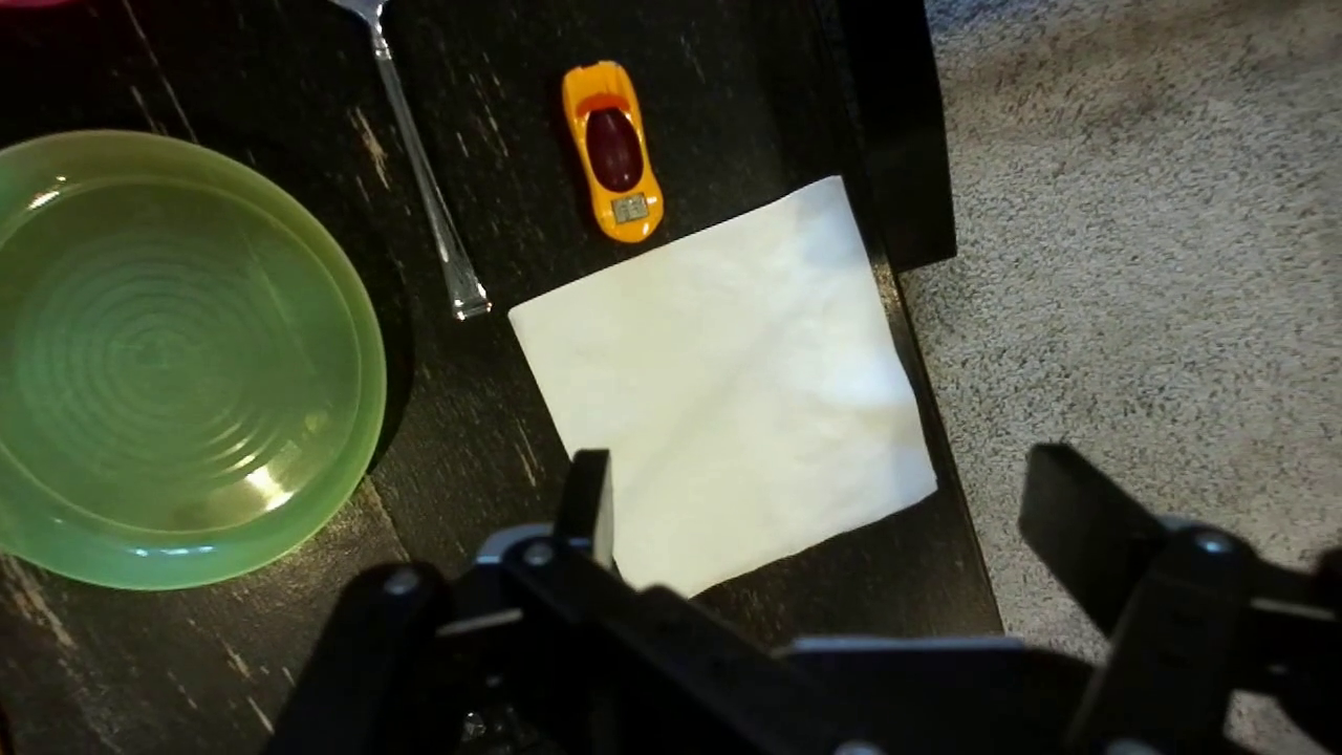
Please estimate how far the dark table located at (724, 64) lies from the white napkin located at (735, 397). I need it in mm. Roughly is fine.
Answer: 150
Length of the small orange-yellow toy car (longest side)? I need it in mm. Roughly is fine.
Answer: 73
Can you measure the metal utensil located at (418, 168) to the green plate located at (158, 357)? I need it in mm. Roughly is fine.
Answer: 137
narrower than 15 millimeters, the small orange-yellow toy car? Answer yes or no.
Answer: no
